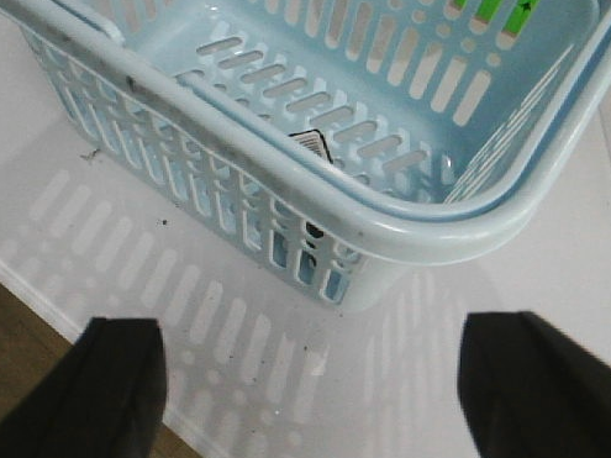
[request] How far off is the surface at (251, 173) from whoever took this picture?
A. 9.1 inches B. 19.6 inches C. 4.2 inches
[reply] A
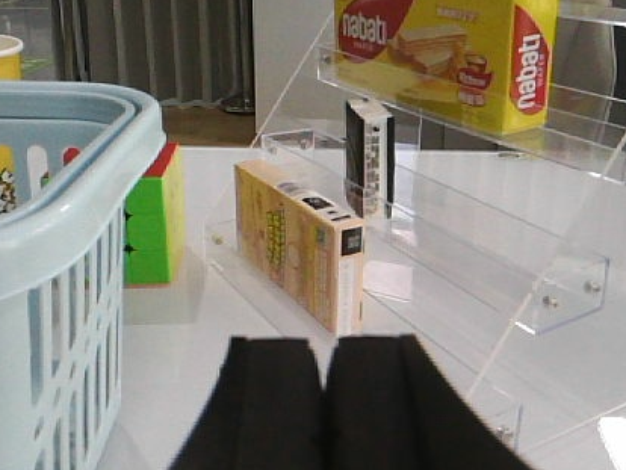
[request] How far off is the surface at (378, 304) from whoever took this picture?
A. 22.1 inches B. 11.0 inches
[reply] A
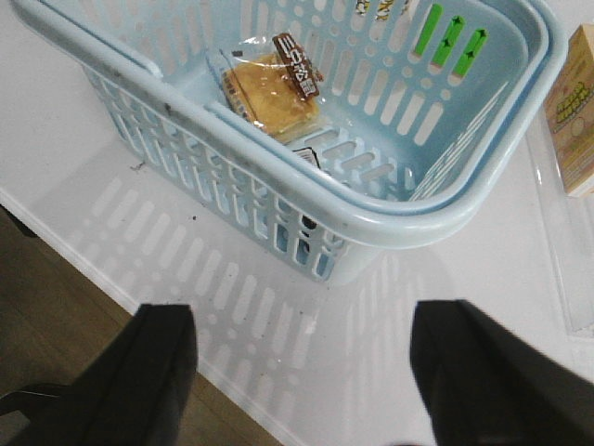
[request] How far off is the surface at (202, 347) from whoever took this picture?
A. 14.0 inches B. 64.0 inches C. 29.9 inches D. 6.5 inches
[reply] A
